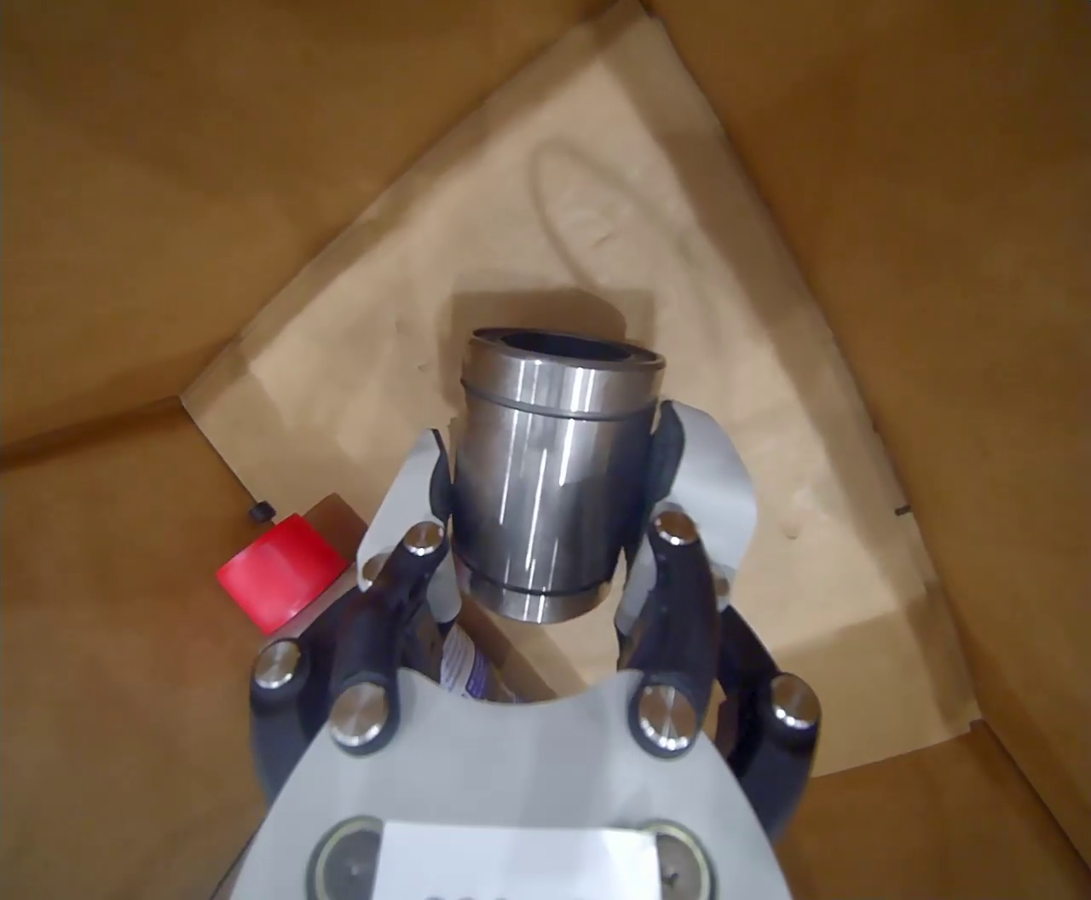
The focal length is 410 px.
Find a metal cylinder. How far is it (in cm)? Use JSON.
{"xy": [551, 458], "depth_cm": 8.7}
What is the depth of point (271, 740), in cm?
6.4
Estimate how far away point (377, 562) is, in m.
0.086
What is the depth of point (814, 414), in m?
0.118
